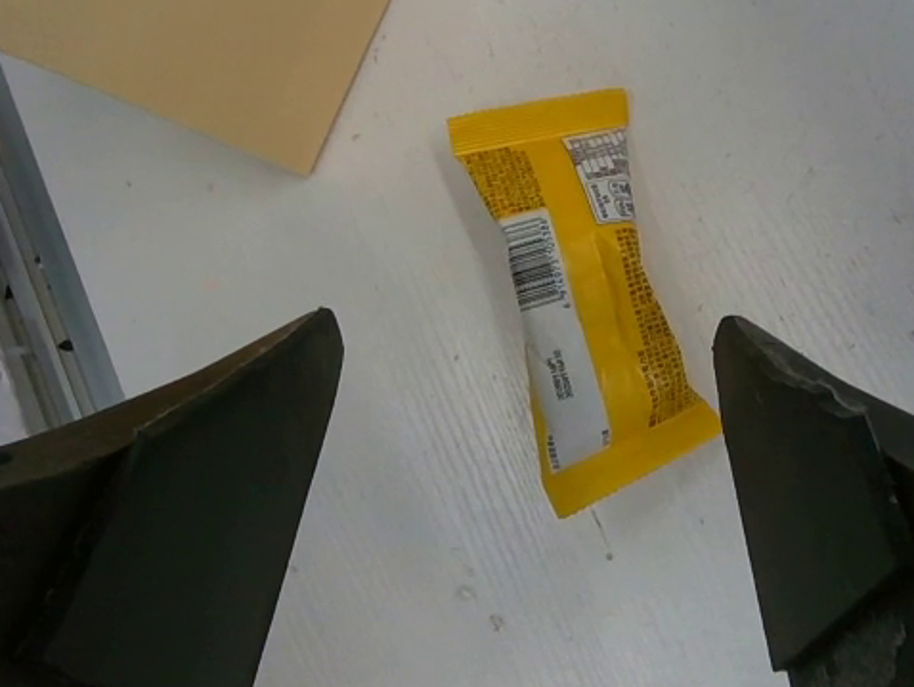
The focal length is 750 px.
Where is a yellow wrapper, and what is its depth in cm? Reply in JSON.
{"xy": [618, 410], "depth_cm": 24.5}
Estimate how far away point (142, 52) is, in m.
0.197
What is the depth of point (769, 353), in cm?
12.0
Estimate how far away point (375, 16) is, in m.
0.288
